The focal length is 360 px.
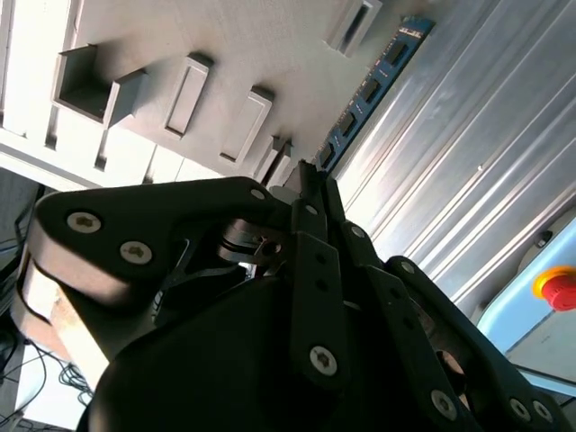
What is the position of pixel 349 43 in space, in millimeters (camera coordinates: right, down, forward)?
(38, -103, 216)

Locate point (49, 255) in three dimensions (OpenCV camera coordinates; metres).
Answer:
(-0.048, 0.008, 0.071)

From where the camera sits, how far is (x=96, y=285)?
0.07 m

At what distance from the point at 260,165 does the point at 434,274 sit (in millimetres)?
204

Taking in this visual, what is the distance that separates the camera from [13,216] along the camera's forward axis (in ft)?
4.20

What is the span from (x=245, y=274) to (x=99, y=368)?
54 mm

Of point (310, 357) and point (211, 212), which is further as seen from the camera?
point (211, 212)

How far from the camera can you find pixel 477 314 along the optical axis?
1.116 ft

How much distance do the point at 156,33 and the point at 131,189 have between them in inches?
7.33

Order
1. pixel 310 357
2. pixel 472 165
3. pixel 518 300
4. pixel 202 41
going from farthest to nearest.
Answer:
pixel 518 300 → pixel 472 165 → pixel 202 41 → pixel 310 357

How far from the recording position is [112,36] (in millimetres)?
235

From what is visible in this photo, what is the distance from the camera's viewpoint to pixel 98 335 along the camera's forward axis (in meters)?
0.07

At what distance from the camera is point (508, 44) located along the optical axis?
239 mm

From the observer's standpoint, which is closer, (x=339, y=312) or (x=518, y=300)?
(x=339, y=312)

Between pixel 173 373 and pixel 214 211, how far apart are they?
0.167 ft

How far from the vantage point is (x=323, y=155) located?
168mm

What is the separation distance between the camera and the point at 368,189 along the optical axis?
0.30 metres

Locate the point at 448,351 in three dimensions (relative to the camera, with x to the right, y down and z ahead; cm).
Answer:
(4.6, 4.0, 10.1)

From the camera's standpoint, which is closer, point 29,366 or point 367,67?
point 367,67

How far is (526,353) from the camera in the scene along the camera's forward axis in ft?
1.15

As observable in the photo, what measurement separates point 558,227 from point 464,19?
7.34 inches

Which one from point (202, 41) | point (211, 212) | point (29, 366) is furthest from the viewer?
point (29, 366)

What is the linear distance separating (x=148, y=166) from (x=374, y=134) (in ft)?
0.60
